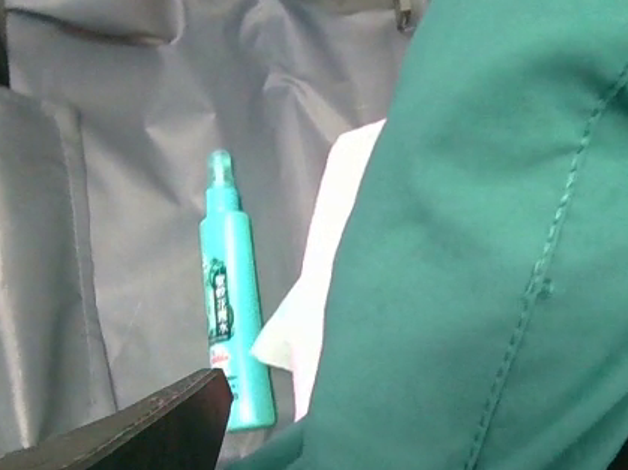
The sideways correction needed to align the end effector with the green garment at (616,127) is 35 mm right.
